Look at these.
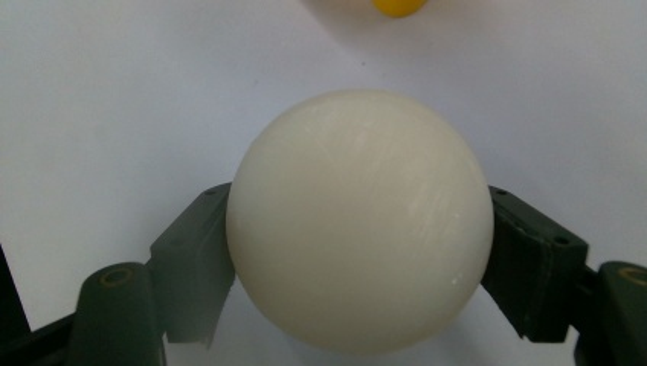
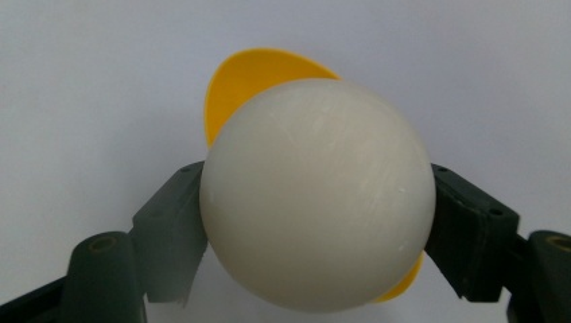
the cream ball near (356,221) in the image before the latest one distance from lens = 6.3 cm
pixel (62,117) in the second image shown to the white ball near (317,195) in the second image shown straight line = 20.2 cm
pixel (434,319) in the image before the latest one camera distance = 6.6 cm
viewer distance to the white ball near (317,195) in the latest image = 6.4 cm
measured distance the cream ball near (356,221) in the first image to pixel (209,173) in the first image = 11.1 cm
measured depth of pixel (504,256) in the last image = 6.6 cm
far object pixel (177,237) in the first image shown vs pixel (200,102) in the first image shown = Pixel (200,102) in the first image shown
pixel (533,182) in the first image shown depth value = 14.3 cm
